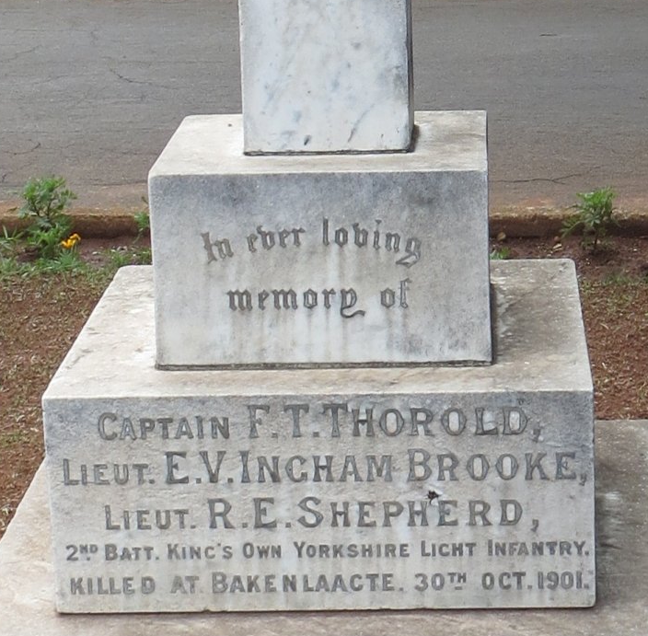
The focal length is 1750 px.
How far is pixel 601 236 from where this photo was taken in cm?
608

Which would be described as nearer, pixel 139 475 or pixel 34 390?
pixel 139 475

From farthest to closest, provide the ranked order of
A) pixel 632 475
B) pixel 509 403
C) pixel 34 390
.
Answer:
pixel 34 390 → pixel 632 475 → pixel 509 403

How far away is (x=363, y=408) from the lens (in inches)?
99.6

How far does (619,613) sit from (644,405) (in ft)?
7.33

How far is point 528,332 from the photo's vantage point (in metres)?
2.81

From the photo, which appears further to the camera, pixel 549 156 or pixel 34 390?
pixel 549 156

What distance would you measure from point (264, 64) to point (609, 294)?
3186 mm

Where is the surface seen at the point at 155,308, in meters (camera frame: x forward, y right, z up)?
(2.69, -0.26, 0.01)

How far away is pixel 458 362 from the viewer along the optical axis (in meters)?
2.64

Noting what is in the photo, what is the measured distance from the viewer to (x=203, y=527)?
102 inches

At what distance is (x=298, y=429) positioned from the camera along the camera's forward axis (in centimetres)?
254

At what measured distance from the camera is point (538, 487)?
254cm

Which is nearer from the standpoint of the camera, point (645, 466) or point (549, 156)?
point (645, 466)

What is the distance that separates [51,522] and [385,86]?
32.7 inches

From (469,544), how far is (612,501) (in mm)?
492

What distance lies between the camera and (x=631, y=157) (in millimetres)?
7029

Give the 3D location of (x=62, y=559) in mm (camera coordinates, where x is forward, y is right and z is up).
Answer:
(2621, -392, -361)

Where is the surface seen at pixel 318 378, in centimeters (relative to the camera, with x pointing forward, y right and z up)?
(260, -1, -9)

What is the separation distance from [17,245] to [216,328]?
3.81 meters

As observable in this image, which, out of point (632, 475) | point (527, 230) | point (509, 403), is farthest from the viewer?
point (527, 230)

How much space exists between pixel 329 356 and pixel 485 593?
43cm

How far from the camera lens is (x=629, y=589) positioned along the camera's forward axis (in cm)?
266
